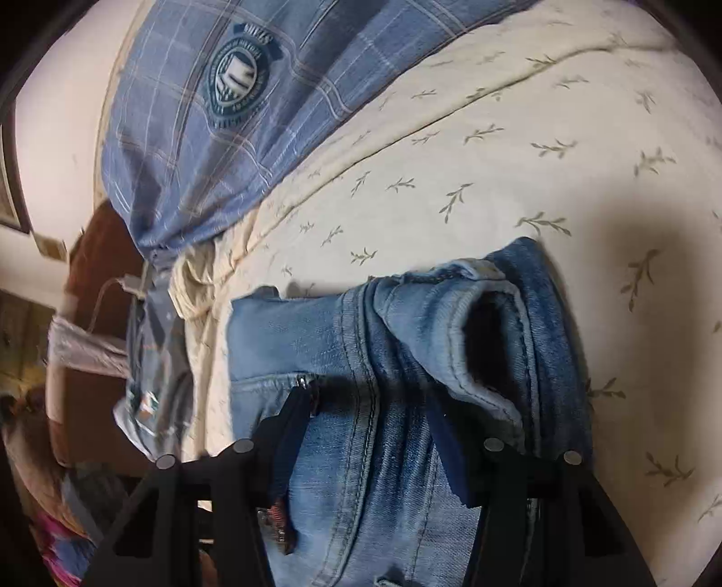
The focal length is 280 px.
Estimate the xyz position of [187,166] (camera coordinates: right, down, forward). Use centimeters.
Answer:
(-30.1, -25.4, 34.9)

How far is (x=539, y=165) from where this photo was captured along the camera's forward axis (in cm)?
11.2

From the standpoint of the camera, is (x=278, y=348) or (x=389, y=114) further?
(x=389, y=114)

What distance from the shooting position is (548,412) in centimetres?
8.5

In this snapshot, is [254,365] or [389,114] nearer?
[254,365]

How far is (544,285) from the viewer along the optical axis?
0.097 metres

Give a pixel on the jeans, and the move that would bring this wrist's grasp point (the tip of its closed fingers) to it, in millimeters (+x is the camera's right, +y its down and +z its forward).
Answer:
(316, 339), offset (-26, -24, 14)

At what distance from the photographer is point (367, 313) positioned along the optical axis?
0.424 feet

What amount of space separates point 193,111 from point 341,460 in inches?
18.92

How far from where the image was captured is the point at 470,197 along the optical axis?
5.58 inches

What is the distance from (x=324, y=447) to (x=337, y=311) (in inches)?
2.76

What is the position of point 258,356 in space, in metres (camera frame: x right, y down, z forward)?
(-0.069, 0.026, 0.170)

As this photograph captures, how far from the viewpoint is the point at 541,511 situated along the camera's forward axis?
0.052 meters

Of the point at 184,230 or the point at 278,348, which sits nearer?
the point at 278,348

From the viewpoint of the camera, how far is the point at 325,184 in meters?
0.272

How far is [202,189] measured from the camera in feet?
1.245

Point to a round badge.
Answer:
[235, 77]

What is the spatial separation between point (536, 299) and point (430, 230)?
0.081m

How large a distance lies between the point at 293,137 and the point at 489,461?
1.275ft
